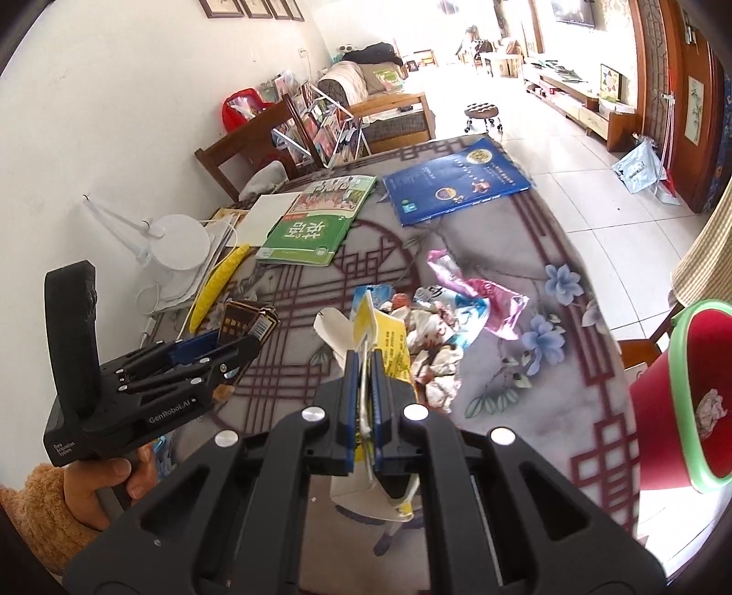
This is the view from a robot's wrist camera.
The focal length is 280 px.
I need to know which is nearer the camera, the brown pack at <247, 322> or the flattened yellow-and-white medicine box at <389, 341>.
Closer: the flattened yellow-and-white medicine box
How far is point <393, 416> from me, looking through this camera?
The depth is 82 mm.
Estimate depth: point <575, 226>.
1186 mm.
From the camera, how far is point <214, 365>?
Estimated at 153 mm.
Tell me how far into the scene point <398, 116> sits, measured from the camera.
It's roughly 1771 mm from the lens.
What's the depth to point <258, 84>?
That's 1163 mm.
